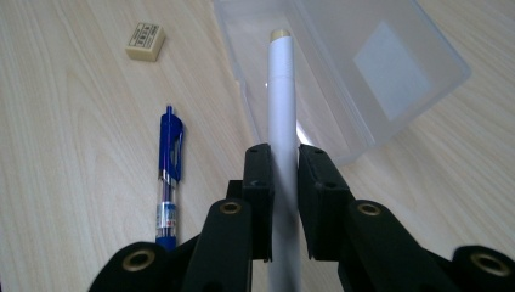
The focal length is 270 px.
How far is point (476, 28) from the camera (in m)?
0.270
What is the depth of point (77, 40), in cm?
23.0
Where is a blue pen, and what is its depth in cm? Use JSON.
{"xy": [170, 138], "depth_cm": 18.1}
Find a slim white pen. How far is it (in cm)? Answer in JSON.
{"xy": [281, 234], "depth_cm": 8.6}
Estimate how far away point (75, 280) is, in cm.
14.9
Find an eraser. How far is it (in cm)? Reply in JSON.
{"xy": [145, 43], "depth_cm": 21.6}
